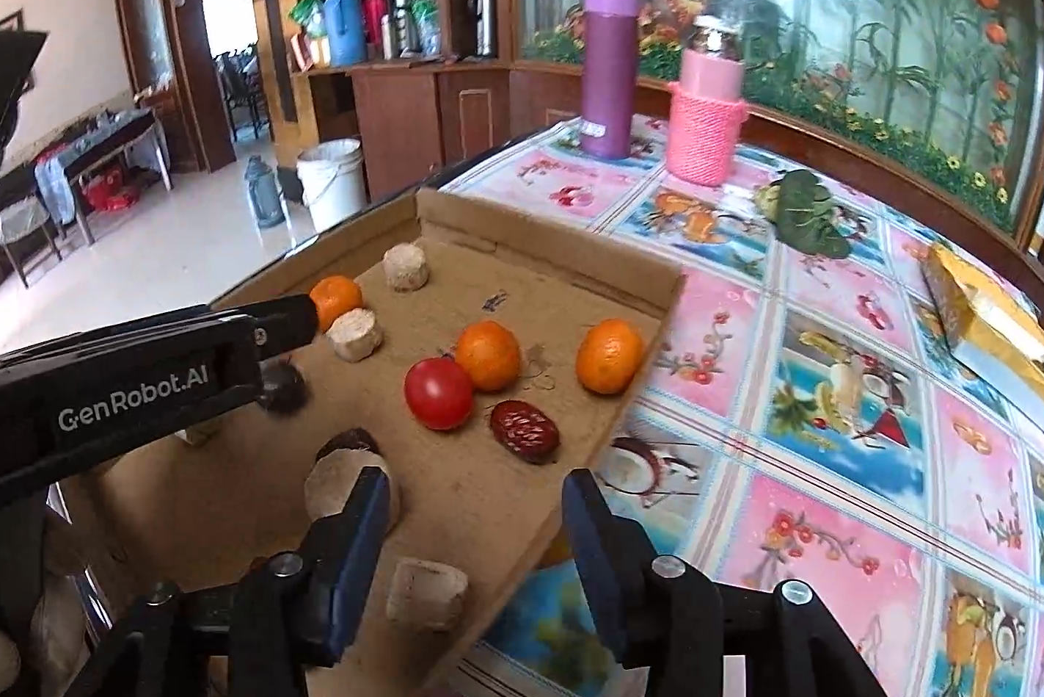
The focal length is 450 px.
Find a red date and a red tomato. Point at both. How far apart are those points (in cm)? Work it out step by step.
Red date: at (524, 431), depth ≈ 18.0 cm
Red tomato: at (438, 392), depth ≈ 18.6 cm
Difference in the image plane ≈ 3.9 cm
Depth difference = 18.6 - 18.0 = 0.6 cm
Total distance = sqrt(difference in the image plane^2 + depth difference^2) = sqrt(3.9^2 + 0.6^2) = 3.9 cm
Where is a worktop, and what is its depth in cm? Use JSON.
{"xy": [847, 442], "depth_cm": 18.1}
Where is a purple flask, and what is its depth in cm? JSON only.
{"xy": [610, 67], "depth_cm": 39.3}
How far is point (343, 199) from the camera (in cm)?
179.7
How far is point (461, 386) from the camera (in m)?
0.19
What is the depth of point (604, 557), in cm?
8.1
